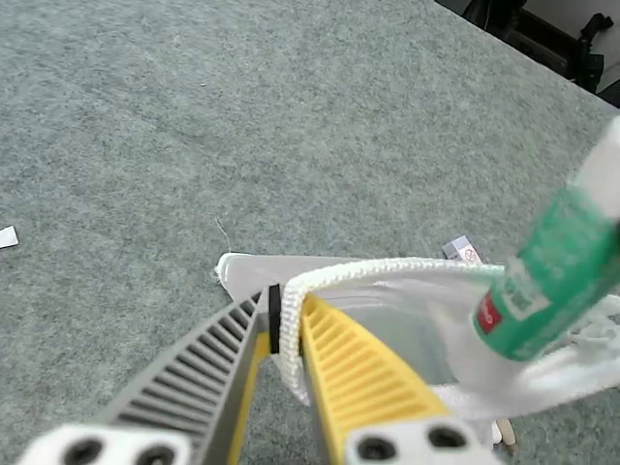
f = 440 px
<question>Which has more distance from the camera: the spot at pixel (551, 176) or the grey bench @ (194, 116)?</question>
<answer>spot at pixel (551, 176)</answer>
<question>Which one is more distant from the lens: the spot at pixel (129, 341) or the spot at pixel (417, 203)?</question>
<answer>spot at pixel (417, 203)</answer>
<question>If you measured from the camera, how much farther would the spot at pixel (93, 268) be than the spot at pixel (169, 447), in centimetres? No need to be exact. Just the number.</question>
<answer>21</answer>
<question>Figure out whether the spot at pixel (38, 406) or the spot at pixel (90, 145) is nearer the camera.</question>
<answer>spot at pixel (38, 406)</answer>
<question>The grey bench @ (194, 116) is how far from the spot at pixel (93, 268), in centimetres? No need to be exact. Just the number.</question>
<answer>13</answer>
